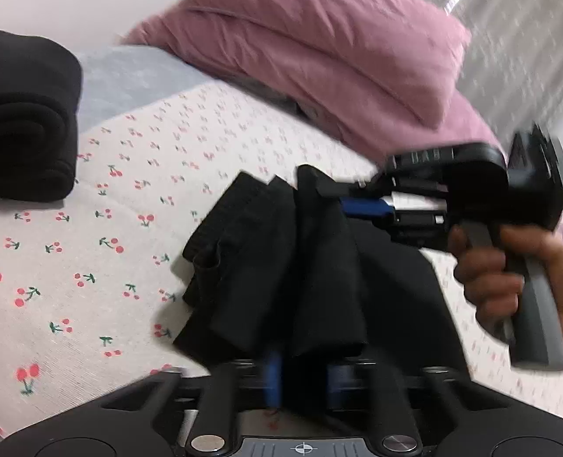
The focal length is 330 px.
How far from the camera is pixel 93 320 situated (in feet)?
0.479

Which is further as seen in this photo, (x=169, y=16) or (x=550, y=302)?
(x=169, y=16)

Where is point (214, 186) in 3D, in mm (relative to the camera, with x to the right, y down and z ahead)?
(-63, -40, 304)

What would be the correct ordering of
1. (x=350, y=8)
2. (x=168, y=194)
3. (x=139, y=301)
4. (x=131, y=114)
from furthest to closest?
(x=350, y=8), (x=131, y=114), (x=168, y=194), (x=139, y=301)

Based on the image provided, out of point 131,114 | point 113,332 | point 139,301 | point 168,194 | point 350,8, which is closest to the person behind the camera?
point 113,332

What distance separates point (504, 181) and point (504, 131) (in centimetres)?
250.3

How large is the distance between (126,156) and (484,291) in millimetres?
308

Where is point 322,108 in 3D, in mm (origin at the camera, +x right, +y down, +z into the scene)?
(82, -250, 642)

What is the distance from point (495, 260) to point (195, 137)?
1.096 ft

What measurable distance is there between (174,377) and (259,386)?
2.5cm

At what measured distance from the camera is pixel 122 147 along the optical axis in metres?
0.280

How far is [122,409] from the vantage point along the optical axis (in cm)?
6.8

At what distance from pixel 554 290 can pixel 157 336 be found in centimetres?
25.8

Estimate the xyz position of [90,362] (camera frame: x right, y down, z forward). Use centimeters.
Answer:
(-9.4, 6.1, 12.8)

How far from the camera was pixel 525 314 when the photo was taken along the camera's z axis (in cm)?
15.6

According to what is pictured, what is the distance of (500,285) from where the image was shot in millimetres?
173

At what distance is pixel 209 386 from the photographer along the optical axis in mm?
78

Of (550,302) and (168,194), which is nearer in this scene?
(550,302)

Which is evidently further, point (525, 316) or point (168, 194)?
point (168, 194)

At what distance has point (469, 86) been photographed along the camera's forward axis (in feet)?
6.350

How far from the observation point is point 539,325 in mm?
145

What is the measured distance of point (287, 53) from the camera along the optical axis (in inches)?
23.05

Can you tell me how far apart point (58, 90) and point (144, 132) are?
0.484 ft
